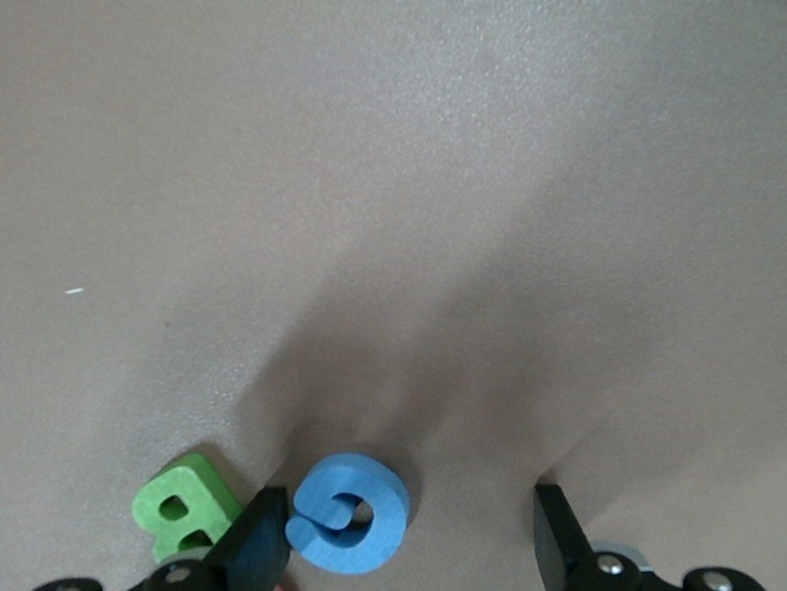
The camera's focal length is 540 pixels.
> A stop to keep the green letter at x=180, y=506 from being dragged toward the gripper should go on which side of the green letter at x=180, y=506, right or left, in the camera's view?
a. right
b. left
a
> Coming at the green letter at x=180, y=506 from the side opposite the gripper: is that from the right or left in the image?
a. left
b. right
a
